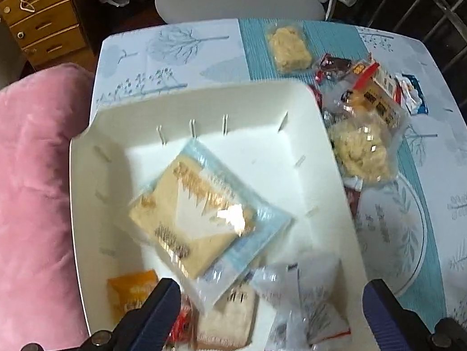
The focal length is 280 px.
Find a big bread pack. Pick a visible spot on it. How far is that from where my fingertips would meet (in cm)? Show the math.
Where the fingertips would meet: pixel (267, 283), depth ≈ 13.1 cm
Big bread pack: pixel (194, 216), depth ≈ 26.3 cm
Forward = object depth - fingertip depth = 26.3 - 13.1 = 13.2 cm
Right of the fingertips ≈ -7.2 cm
Down from the fingertips ≈ -3.0 cm
Straight-line distance = sqrt(forward^2 + right^2 + down^2) = sqrt(13.2^2 + (-7.2)^2 + (-3.0)^2) = 15.3 cm
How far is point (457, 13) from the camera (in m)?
0.462
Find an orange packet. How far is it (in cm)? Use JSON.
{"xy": [131, 292], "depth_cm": 23.6}
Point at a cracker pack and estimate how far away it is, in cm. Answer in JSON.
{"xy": [225, 324], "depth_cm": 26.1}
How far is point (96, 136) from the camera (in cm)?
24.3
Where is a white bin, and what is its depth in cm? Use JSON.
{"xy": [315, 117], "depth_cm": 25.9}
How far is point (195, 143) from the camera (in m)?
0.303
